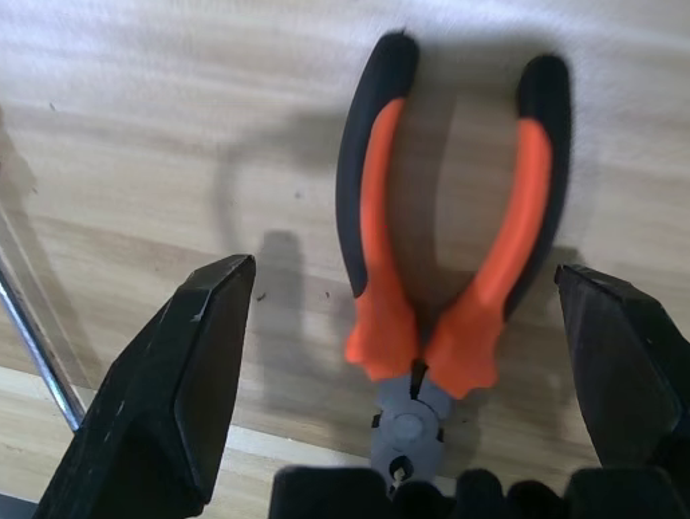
Tell me: the point at column 295, row 113 or the point at column 93, row 482, which is nearer the camera? Reply in plain English.
That's the point at column 93, row 482.
Estimate the camera's range to the pliers seen at column 470, row 327. Use centimetres. Reply in plain English.
Estimated at 12.8 centimetres.
What depth would a depth sensor at the camera report for the point at column 334, row 81? Use centimetres. Reply in plain English.
I'd say 13.3 centimetres.
Checking: how far is the point at column 275, row 294 from my camera right now? Use centimetres. Reply in plain English.
Approximately 14.9 centimetres.
Hey, which is nearer the camera, the point at column 349, row 224 or the point at column 662, row 335? Reply in plain English.
The point at column 662, row 335 is closest.
quick q: the point at column 150, row 362 under 4.8 centimetres from the cam?
no
What is the direct line distance between the point at column 662, row 335 and the point at column 93, row 482? Use centimetres. Reply in plain English.
Around 8.9 centimetres.
how far the pliers seen at column 470, row 327 from the point at column 334, row 81
Use centimetres. Reply in plain English.
Estimated: 7.0 centimetres.
